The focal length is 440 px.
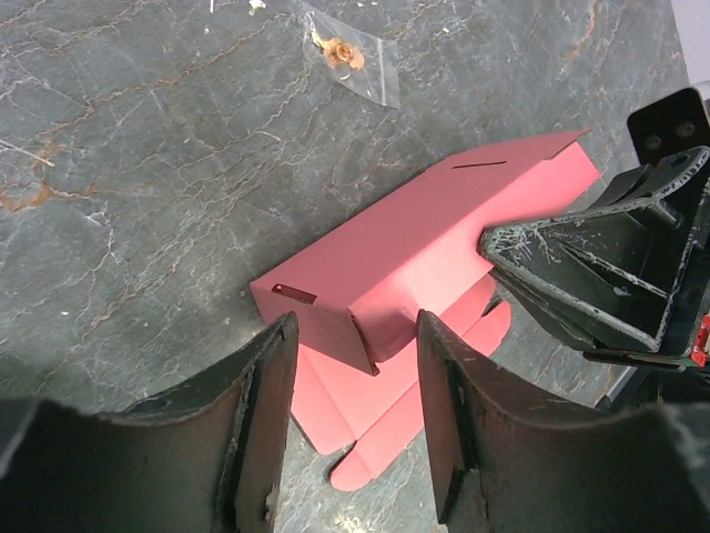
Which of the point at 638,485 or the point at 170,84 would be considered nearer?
the point at 638,485

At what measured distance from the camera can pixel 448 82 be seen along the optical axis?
0.283 m

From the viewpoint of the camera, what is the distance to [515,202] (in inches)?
7.17

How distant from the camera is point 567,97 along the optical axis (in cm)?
35.8

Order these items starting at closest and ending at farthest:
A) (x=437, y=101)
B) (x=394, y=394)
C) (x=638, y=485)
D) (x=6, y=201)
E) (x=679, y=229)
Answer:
(x=638, y=485), (x=6, y=201), (x=679, y=229), (x=394, y=394), (x=437, y=101)

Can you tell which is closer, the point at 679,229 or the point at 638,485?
the point at 638,485

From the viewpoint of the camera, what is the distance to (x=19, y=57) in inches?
6.36

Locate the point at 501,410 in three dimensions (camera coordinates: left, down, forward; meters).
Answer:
(-0.023, 0.023, 0.070)

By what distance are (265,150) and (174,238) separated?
61 mm

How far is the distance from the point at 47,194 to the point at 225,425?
14.1cm

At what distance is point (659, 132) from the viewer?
23.6 centimetres

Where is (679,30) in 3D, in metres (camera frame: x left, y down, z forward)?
(-0.363, -0.270, 0.493)

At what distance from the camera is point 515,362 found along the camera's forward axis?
1.011 ft

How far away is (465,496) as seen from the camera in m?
0.085

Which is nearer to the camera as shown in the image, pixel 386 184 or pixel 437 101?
pixel 386 184

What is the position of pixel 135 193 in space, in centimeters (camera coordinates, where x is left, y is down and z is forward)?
(9.5, -3.1, 18.1)

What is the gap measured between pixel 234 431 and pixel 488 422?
1.84 inches

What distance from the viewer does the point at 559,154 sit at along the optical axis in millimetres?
199

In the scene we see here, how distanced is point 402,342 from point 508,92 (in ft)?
0.803

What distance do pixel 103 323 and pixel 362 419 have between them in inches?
5.29

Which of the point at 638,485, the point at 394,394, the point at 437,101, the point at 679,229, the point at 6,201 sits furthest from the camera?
the point at 437,101

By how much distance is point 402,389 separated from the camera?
0.816 feet

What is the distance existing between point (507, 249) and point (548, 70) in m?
0.249
